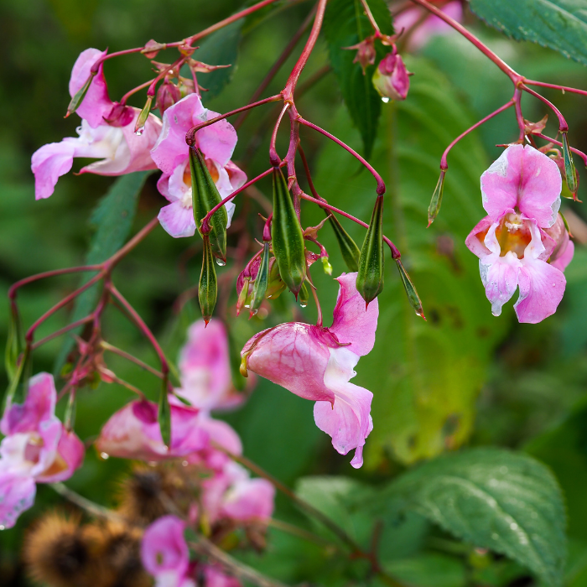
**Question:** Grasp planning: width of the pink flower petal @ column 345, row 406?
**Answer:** 0.4 inches

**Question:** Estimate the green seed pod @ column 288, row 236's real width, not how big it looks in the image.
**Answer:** 0.2 inches

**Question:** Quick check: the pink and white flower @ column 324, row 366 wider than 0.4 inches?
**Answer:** yes

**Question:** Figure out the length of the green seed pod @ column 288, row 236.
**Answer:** 0.8 inches

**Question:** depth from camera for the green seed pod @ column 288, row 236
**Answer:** 6.1 inches

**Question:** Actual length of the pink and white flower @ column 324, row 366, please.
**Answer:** 1.3 inches

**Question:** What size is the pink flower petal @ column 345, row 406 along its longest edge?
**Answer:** 0.8 inches

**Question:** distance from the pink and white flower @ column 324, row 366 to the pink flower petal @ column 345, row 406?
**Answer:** 0.4 inches

